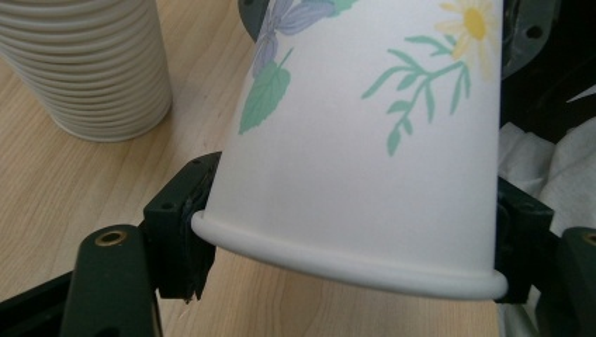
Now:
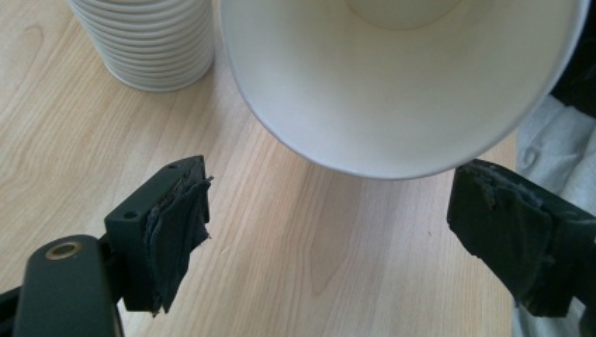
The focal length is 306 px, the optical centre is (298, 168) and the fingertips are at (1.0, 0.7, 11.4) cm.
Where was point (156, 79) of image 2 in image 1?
[107, 128]
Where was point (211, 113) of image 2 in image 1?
[168, 161]
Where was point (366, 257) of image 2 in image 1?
[341, 309]
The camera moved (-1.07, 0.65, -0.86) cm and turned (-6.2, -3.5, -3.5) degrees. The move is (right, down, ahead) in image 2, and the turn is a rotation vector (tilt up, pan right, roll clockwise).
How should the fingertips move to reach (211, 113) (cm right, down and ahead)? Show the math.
Same point in image 1: (168, 161)
Lens distortion: small
Corrected for the turn = (168, 161) rotated by (6.2, 3.5, 3.5) degrees = (190, 121)
Parallax in x = 190 - 211 = -21 px
Pixels from centre = 190 - 298 = -108 px
Depth = (focal length · move right - pixels from centre · move ahead) / parallax = (306 · (-1.07) - (-108) · (-0.86)) / (-21) = (-327.42 - 92.88) / (-21) = -420.3 / (-21) = 20.0 cm
Right of the camera = (x - centre x) · depth / focal length = (211 - 298) · 20.0 / 306 = -5.7 cm
Down from the camera = (y - centre y) · depth / focal length = (113 - 168) · 20.0 / 306 = -3.6 cm
Offset = (right, down, depth) - fingertips = (-5.7, -3.6, 20.0) - (1.0, 0.7, 11.4) = (-6.7, -4.3, 8.6) cm
Is that point where the fingertips would close? no
